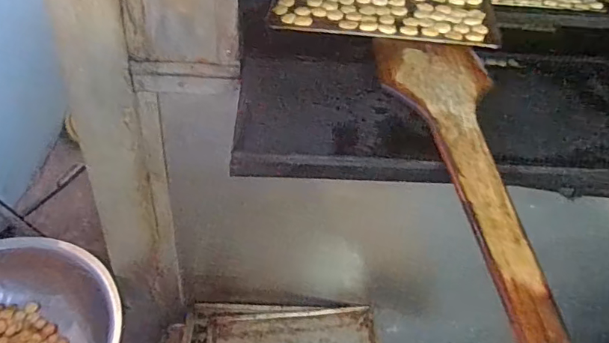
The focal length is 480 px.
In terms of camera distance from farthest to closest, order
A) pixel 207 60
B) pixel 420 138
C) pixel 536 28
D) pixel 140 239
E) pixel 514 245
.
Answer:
pixel 140 239 > pixel 536 28 > pixel 207 60 > pixel 420 138 > pixel 514 245

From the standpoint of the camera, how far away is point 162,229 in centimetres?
117.3

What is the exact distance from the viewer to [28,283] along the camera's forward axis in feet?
4.476

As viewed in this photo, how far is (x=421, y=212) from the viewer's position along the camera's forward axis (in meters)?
1.573

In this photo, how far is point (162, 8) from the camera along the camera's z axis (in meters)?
0.812

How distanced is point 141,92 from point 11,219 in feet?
3.876

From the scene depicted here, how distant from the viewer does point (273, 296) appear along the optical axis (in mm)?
1462

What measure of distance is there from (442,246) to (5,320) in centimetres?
128.4

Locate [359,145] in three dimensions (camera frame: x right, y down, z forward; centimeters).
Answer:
(8.5, -4.1, 74.4)

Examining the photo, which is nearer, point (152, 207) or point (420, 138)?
point (420, 138)

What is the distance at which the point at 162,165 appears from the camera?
3.448 feet

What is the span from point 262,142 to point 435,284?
1069mm

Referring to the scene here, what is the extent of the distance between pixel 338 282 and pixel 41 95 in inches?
53.89

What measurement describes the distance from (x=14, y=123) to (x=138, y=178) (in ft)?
3.373

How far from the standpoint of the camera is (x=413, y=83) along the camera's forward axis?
816mm

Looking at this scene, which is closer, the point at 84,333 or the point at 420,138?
the point at 420,138

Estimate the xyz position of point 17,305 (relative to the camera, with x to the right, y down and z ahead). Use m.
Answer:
(-0.794, 0.368, 1.341)

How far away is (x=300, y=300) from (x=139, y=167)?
65.7 centimetres

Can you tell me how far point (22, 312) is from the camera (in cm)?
133.1

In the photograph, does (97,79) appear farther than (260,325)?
No

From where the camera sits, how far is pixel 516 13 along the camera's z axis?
3.479 ft

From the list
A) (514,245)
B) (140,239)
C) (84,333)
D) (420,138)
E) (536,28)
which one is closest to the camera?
(514,245)

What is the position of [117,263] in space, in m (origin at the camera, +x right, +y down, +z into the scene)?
(-0.473, 0.229, 1.222)
